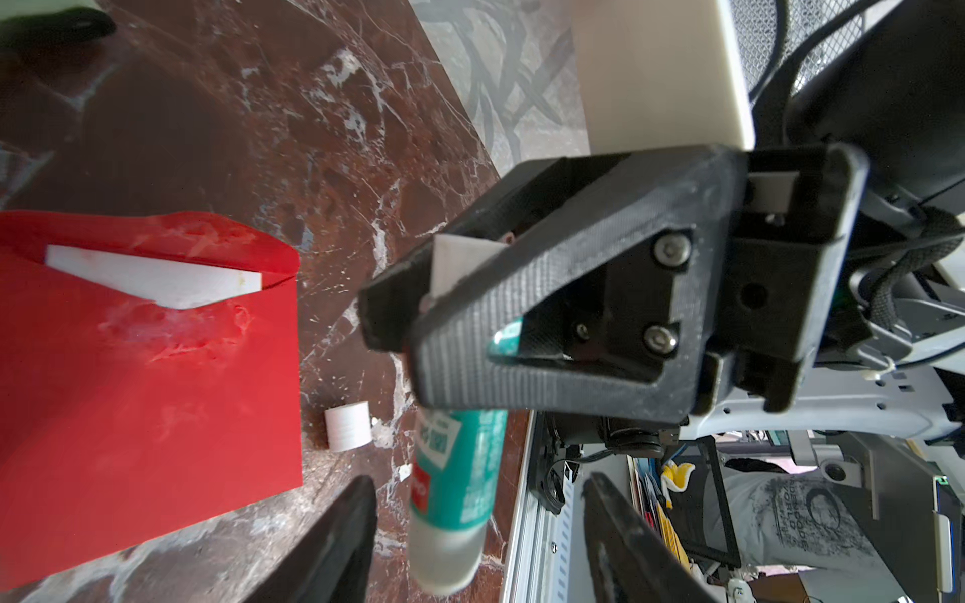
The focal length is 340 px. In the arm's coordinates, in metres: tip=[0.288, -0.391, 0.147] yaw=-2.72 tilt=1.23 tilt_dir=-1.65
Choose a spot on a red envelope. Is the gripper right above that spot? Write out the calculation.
Red envelope: pixel (131, 390)
Going straight down, the gripper lands at: (257, 494)
Offset right in the image ~ -0.061 m
Offset up in the image ~ 0.034 m
Image right, in the arm's axes = (cos(yaw), sin(yaw)) = (cos(-2.72), sin(-2.72)) = (-0.912, -0.409)
Image up, in the arm's axes = (-sin(yaw), cos(yaw)) = (0.409, -0.912)
Move = offset right * image right + offset up * image up = -0.061 * (-0.912, -0.409) + 0.034 * (0.409, -0.912) = (0.070, -0.006) m
Target = tip + move = (0.288, -0.391) + (0.070, -0.006) = (0.358, -0.397) m
Length of the move = sqrt(0.070**2 + (-0.006)**2) = 0.070 m
Lined up (within 0.02 m)? 0.070 >= 0.02, so no
